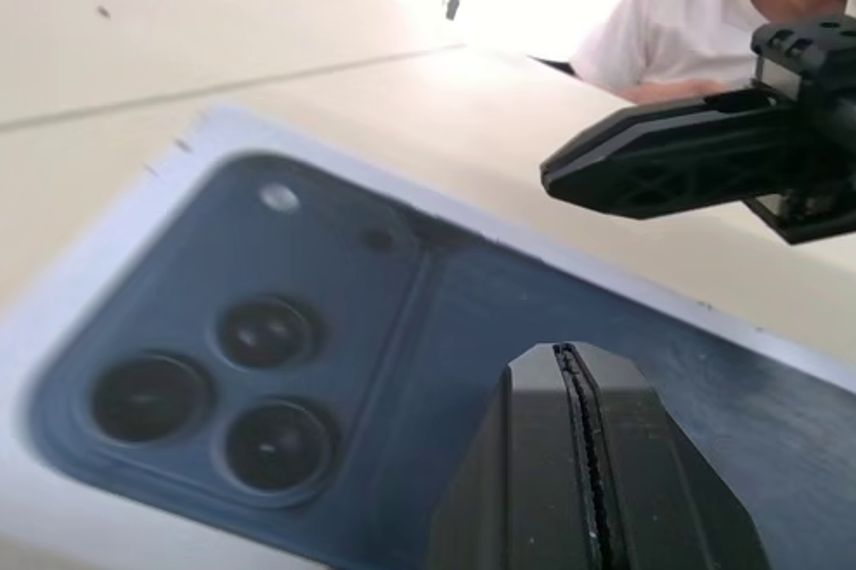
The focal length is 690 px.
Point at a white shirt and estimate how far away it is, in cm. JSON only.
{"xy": [681, 26], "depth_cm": 98.0}
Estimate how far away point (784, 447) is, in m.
0.15
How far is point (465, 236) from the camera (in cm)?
15.7
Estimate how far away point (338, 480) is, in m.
0.10
